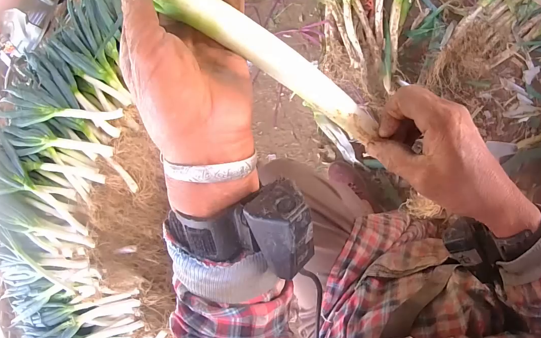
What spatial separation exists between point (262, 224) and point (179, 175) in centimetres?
5.4

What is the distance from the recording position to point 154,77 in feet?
0.480

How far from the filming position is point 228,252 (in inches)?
7.83

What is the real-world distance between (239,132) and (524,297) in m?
0.257

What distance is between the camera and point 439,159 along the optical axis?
0.662ft

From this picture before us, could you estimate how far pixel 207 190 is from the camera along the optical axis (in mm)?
181

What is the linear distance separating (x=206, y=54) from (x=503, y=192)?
0.230m

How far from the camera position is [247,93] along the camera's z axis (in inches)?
7.03

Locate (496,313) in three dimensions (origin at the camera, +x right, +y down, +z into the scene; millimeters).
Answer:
(226, 154, 235)

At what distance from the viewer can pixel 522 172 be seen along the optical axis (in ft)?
2.031

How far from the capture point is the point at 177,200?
18.9 centimetres

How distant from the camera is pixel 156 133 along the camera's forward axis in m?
0.159

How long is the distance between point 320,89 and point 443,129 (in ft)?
0.311

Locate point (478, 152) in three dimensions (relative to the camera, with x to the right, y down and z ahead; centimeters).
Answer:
(15.1, -1.4, 19.2)

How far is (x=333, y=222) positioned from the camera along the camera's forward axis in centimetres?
46.8

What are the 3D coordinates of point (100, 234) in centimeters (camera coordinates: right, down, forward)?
(-54.9, 18.8, 86.2)

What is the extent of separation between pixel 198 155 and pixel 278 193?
0.162ft

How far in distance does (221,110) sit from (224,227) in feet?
0.230
